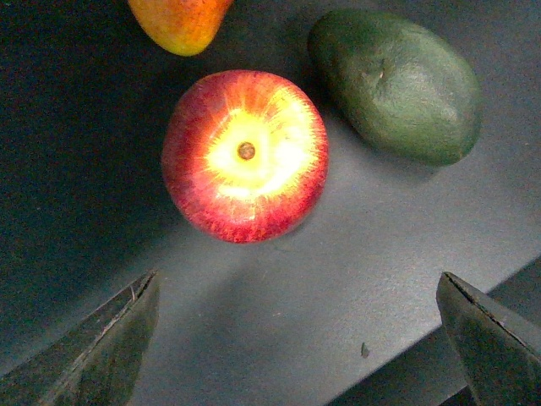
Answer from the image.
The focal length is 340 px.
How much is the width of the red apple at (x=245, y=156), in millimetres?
69 mm.
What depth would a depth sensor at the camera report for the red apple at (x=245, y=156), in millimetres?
131 mm.
